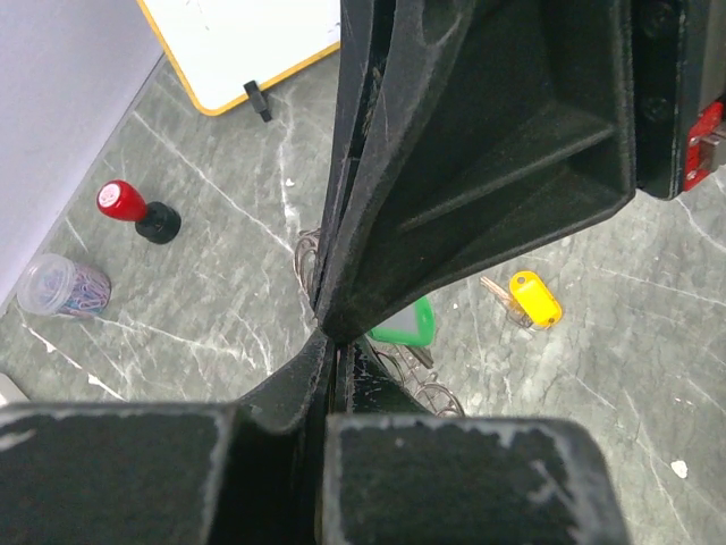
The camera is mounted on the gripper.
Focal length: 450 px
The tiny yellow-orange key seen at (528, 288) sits 323mm from the camera.
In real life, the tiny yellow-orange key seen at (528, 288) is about 46mm long.
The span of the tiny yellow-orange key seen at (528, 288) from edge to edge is 22mm.
